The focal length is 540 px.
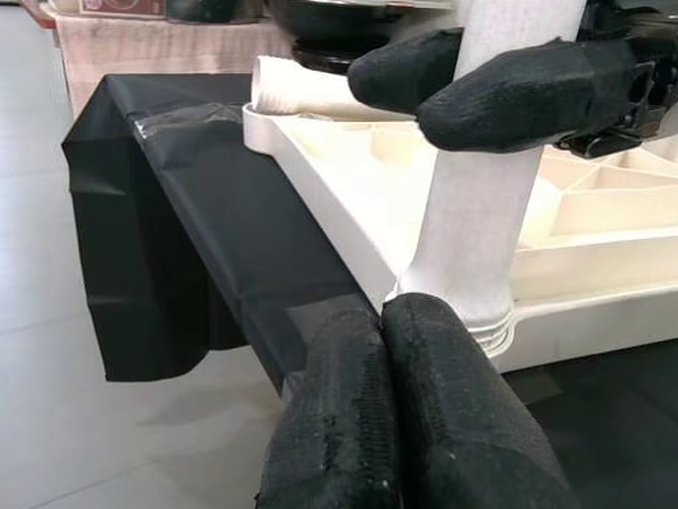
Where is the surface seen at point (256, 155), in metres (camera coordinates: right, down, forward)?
(-0.073, -0.088, 0.478)

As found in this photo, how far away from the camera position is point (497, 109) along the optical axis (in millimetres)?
147

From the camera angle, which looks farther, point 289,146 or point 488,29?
point 289,146

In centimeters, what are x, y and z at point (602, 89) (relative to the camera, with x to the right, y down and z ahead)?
(7.9, -4.9, 15.8)

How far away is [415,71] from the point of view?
0.658 feet

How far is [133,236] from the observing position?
750 millimetres

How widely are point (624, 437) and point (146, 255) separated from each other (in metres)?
0.672

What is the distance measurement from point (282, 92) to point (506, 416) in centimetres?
42.6

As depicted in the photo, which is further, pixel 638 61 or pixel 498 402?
pixel 638 61

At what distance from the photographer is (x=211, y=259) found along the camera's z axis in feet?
1.130

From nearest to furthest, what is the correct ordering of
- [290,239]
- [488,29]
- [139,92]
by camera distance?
[488,29] → [290,239] → [139,92]

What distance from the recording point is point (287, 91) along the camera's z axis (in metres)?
0.454

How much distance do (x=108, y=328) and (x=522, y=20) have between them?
2.609 feet

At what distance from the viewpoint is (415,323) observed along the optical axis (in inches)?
3.12

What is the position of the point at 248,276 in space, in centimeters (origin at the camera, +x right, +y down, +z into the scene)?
(-5.3, 1.3, 31.7)

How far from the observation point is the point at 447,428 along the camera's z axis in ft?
0.201

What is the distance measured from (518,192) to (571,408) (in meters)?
0.118

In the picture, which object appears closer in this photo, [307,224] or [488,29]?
[488,29]

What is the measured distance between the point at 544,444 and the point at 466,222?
0.136 m

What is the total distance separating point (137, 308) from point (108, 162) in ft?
0.762

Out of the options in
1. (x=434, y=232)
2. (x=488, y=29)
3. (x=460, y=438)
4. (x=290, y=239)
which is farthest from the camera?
(x=290, y=239)

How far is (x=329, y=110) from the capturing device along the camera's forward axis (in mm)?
465

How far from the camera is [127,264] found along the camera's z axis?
2.522ft
